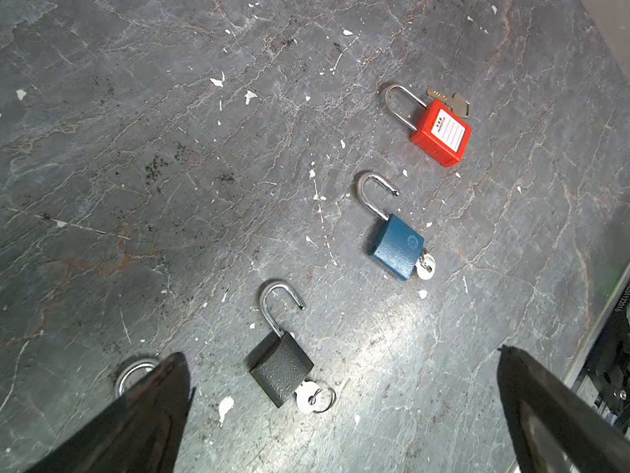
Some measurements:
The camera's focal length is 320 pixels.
To be level with the black padlock at (x=284, y=365), the gripper must still advance 7.5 cm.
The image puts the blue padlock at (x=398, y=248) at a depth of 25.0 cm.
Straight-line range from the fingertips to the red lock at (x=442, y=131): 23.1 cm.
For alignment with the blue padlock at (x=398, y=248), the direction of travel is right.
The side offset from the fingertips to the black padlock at (x=284, y=365) works out to 3.9 cm to the left.
